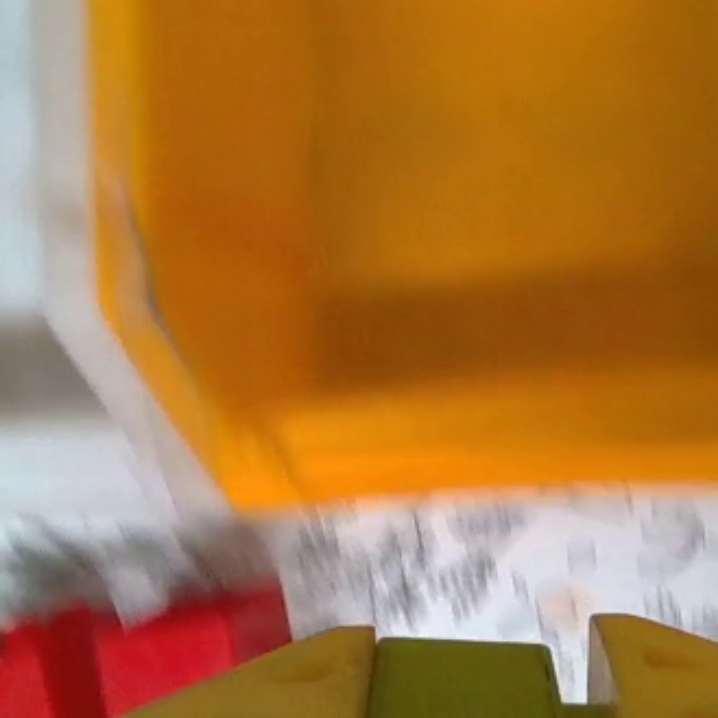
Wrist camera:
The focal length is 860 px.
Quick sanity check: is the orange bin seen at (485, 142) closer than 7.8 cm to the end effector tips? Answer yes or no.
no
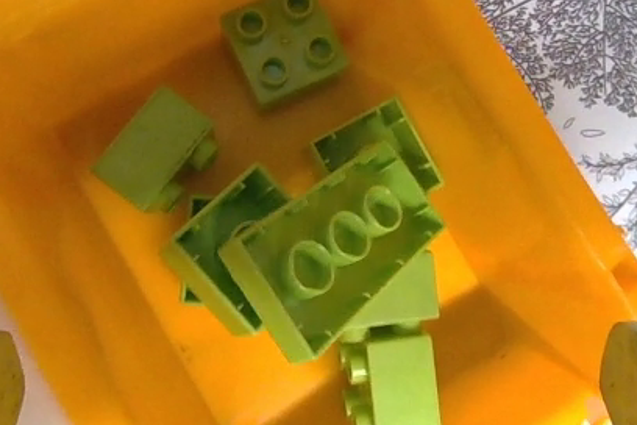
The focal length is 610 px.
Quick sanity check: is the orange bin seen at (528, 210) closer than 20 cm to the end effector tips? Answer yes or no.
yes
